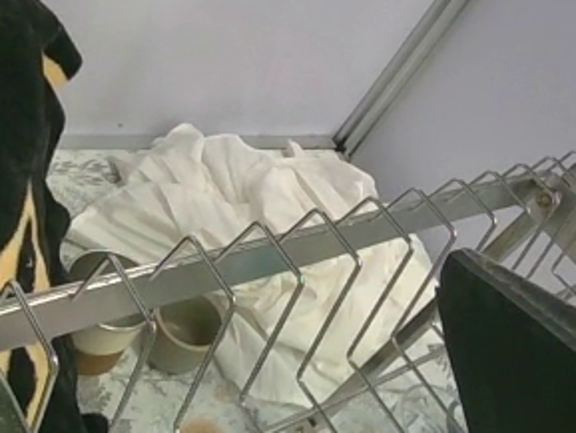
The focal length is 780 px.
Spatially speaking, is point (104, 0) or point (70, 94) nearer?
point (104, 0)

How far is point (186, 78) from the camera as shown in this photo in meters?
0.858

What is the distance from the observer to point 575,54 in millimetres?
866

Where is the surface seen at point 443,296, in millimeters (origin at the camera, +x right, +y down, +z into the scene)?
(29, 15, 153)

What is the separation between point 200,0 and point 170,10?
3.2 cm

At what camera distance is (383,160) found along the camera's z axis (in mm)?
1085

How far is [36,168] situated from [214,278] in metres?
0.271

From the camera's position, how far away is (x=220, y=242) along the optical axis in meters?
0.726

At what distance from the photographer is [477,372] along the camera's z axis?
0.438 feet

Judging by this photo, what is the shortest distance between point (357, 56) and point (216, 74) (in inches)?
8.01

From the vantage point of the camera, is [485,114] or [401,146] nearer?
[485,114]

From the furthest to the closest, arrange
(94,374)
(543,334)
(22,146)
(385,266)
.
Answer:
(385,266), (94,374), (22,146), (543,334)

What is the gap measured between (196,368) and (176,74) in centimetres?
33.0

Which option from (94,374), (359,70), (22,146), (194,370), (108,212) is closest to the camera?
(22,146)

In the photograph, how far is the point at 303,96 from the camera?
0.994 metres

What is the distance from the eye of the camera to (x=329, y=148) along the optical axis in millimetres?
1105

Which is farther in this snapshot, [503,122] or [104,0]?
[503,122]

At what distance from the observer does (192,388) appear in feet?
2.250

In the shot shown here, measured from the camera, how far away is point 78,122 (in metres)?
0.828

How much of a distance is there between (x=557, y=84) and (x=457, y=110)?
0.137m

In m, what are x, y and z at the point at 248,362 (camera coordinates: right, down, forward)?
(-0.038, 0.133, 0.725)

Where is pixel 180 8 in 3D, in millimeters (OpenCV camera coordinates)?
(-109, -210, 768)

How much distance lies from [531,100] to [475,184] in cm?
54.7
